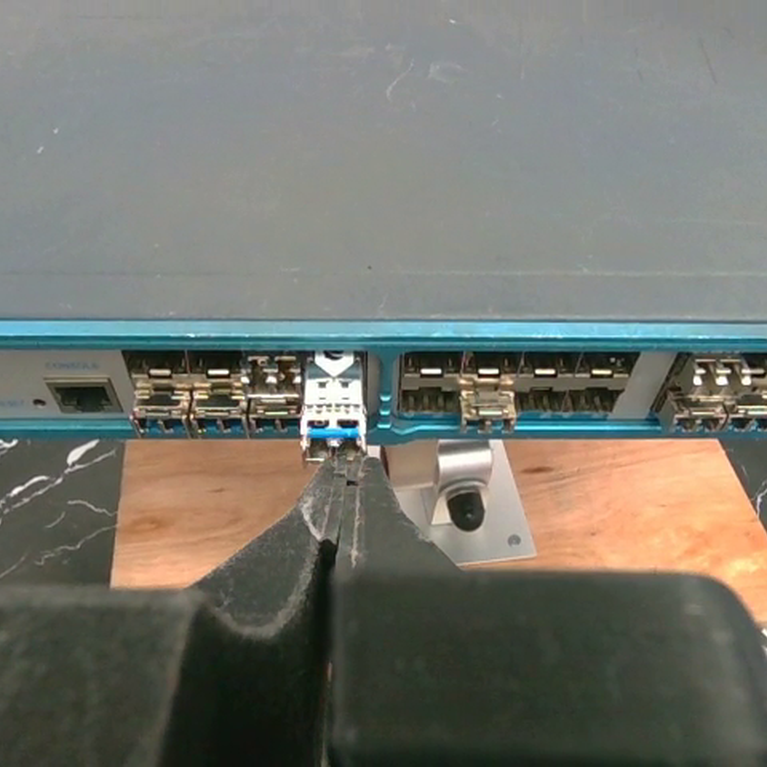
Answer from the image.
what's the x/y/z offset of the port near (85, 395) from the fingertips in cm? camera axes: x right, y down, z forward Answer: (-6.8, -1.6, 2.5)
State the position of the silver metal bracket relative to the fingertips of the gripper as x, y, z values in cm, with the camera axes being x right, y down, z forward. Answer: (4.5, 3.2, 26.9)
